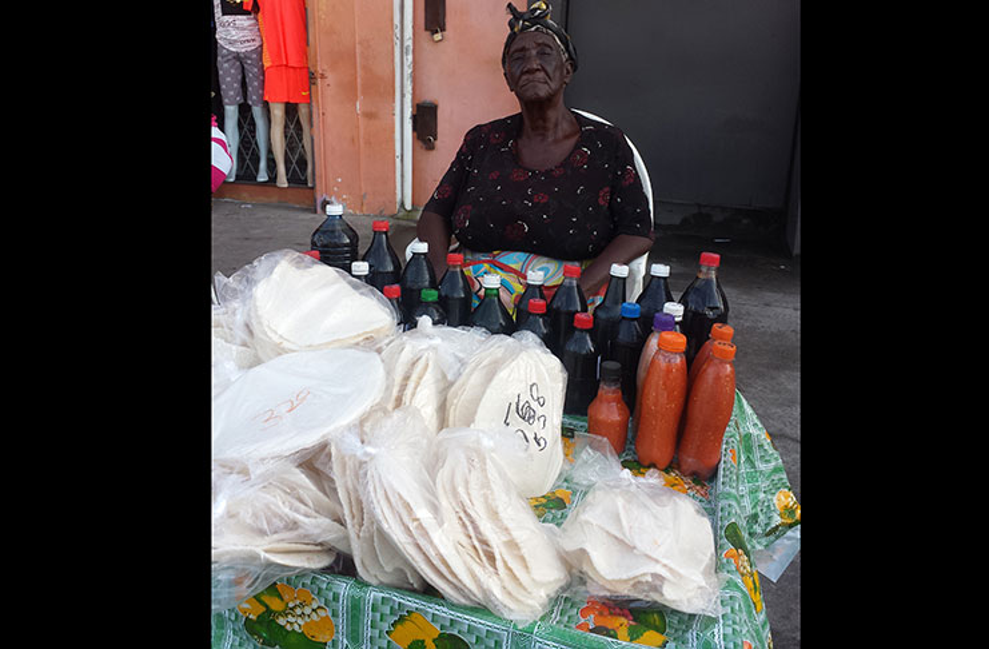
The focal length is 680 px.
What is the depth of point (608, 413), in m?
1.534
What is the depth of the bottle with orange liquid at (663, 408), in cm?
147.2
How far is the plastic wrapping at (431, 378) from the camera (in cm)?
144.4
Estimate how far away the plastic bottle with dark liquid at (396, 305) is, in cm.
175.7
